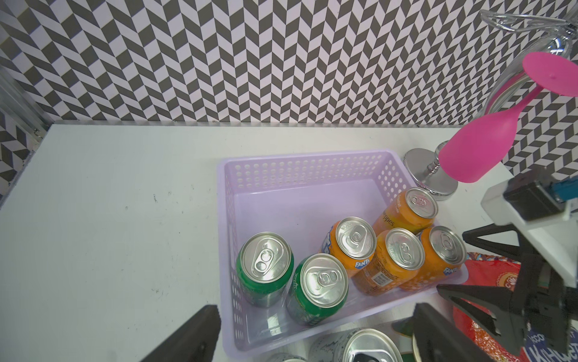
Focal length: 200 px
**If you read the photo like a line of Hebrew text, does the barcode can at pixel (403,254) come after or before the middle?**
before

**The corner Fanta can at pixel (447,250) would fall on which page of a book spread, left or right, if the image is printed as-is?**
right

